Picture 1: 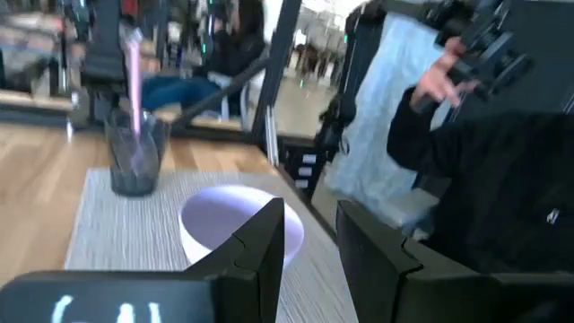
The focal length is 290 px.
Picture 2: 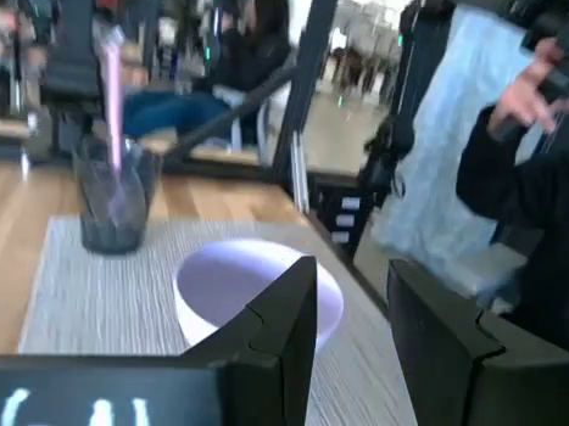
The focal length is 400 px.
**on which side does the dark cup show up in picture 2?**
Left.

